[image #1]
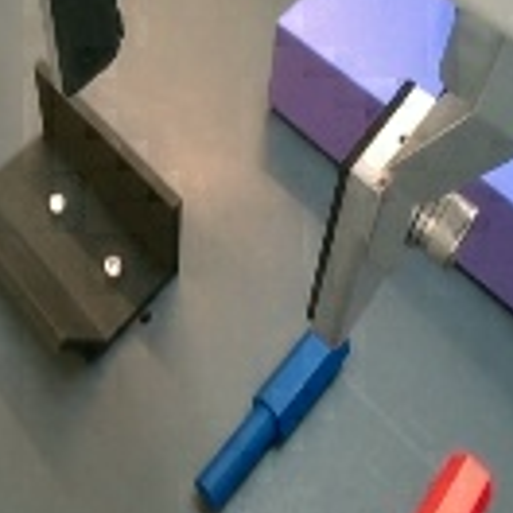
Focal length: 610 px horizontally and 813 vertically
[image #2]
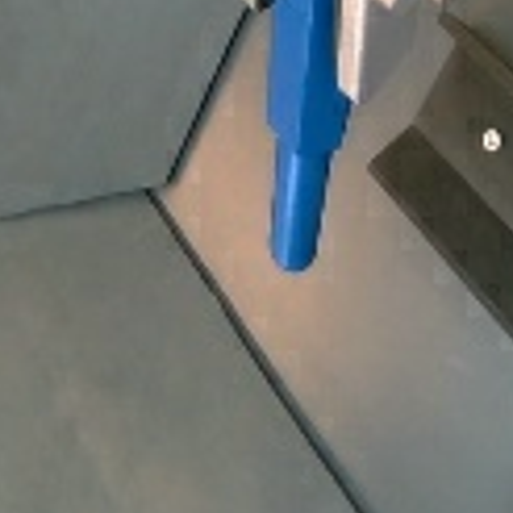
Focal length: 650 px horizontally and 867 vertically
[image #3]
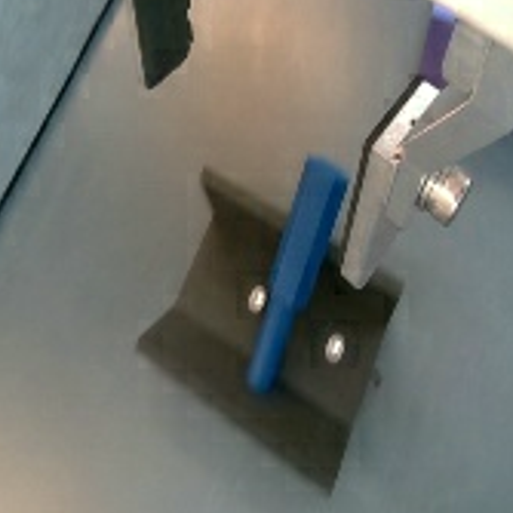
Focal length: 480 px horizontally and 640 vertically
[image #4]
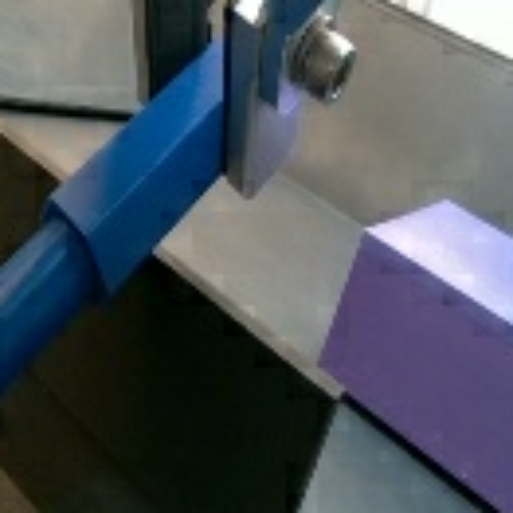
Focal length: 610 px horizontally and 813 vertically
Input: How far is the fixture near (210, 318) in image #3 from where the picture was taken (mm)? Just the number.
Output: 296
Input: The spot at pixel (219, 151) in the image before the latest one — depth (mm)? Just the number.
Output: 331
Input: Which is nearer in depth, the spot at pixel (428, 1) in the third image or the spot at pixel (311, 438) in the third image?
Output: spot at pixel (311, 438) in the third image
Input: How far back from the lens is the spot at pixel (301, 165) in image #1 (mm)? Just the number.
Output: 407
